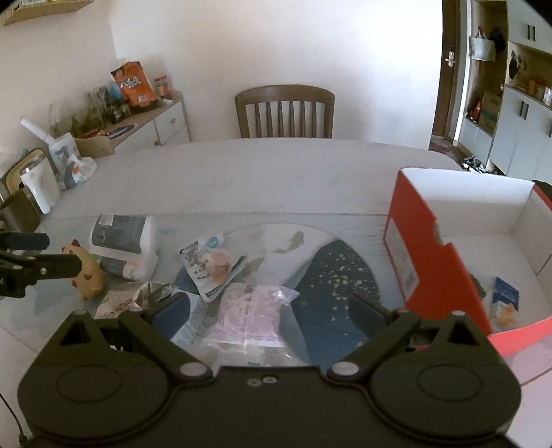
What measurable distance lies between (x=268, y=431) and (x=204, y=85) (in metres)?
1.321

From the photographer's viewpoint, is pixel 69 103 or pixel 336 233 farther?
pixel 69 103

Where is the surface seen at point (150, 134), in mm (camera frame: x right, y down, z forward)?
(-477, -399, 880)

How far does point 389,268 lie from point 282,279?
133 millimetres

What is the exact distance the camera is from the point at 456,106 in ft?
6.803

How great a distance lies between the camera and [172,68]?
3.263 ft

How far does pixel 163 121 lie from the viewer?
3.159 ft

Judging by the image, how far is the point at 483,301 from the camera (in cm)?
22.8

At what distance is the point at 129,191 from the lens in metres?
0.482

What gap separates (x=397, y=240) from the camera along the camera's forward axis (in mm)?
275

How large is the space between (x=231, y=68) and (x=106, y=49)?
2.260 ft

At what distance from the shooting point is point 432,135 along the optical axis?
248.3 centimetres

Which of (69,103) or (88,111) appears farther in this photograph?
(88,111)

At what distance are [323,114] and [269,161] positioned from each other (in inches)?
29.41

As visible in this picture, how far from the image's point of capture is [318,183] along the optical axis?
437 millimetres

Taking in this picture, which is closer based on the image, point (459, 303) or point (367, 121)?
point (459, 303)

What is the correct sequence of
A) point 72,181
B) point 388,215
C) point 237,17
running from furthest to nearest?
point 237,17, point 72,181, point 388,215

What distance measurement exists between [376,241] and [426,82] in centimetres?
112.2

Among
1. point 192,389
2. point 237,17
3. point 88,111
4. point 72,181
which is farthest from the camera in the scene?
point 237,17

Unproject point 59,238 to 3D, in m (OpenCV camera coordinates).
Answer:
(-0.424, 0.005, 0.387)

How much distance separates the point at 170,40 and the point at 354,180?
1137 mm

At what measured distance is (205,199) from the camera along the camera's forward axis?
428 millimetres

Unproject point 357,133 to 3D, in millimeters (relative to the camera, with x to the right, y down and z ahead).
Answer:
(431, -510, 1161)
